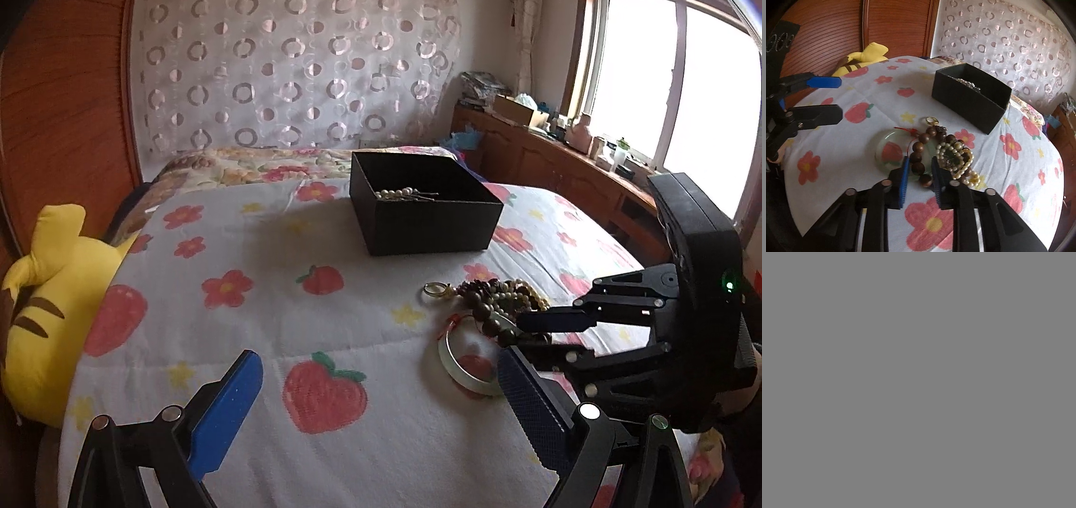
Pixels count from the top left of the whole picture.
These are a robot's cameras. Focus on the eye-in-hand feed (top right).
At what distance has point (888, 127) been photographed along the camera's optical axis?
166 millimetres

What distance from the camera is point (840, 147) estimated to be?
0.446ft

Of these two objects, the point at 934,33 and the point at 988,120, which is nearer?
the point at 988,120

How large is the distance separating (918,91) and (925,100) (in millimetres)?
33

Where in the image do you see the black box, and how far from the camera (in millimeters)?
(967,104), 173 millimeters

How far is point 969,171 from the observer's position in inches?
4.64

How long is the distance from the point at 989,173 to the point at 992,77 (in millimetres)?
206

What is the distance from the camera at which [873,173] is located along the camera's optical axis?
122mm

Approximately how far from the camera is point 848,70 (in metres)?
0.462

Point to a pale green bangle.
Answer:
[881, 153]

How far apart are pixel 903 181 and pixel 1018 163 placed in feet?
0.615

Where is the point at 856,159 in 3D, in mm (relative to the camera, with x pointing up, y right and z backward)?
(-35, -79, -130)

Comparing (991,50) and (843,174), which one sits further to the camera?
(991,50)

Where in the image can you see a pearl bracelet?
[957, 155]

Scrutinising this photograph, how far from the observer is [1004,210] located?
4.5 cm

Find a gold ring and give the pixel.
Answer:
(931, 120)

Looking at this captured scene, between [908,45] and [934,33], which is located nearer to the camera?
[908,45]

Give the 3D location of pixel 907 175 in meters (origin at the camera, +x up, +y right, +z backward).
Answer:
(-0.040, -0.011, -0.101)

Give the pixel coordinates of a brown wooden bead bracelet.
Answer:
(918, 147)

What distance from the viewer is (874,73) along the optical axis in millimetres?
276

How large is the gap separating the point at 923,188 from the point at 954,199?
59mm

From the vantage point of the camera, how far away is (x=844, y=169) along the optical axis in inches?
4.65
